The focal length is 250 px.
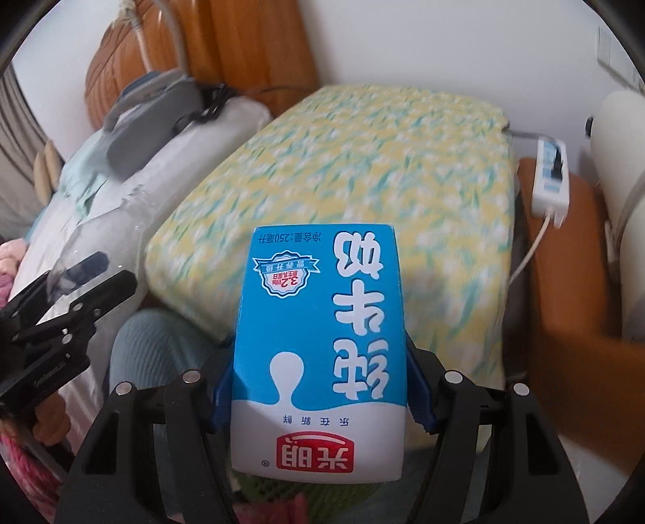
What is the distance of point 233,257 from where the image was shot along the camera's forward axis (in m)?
0.232

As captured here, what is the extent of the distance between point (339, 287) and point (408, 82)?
523mm

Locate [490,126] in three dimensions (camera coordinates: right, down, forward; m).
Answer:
(0.250, -0.206, 0.263)

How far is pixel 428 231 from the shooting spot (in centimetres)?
20.0

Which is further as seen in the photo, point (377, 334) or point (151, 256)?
point (151, 256)

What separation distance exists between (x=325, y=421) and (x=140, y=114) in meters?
0.513

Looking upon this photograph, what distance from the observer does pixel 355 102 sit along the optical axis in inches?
14.12

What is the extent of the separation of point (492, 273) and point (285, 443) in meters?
0.186

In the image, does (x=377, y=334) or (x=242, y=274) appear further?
(x=242, y=274)

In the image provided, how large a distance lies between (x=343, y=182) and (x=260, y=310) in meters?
0.201

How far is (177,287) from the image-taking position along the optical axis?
253 mm

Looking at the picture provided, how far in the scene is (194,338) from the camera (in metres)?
0.313

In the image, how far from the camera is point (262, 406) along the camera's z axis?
0.073 meters

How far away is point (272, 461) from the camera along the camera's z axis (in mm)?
63

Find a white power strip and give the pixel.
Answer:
(552, 181)

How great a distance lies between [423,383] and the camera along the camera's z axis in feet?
0.234

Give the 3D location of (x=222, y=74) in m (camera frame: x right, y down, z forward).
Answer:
(-0.218, -0.418, 0.392)

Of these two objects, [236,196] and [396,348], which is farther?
[236,196]
